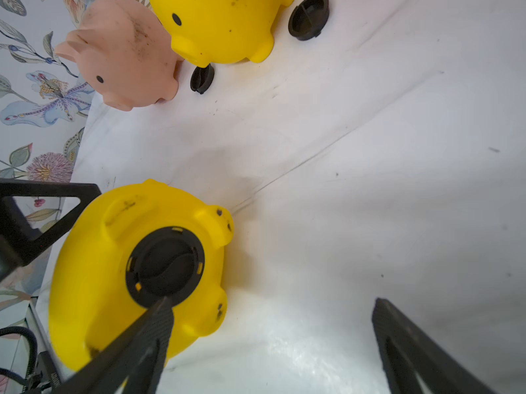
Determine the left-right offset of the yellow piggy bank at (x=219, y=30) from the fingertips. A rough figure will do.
It's 4 centimeters to the left.
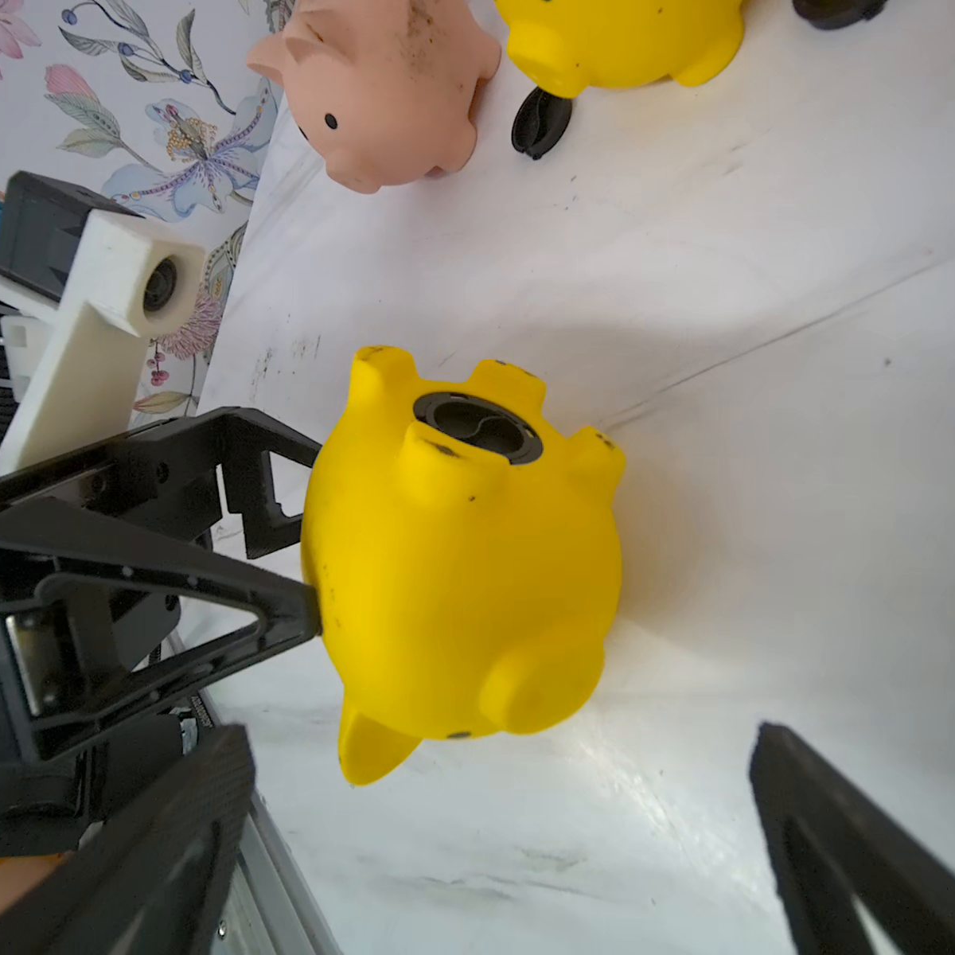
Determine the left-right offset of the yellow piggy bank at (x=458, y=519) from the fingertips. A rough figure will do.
It's 1 centimeter to the left.
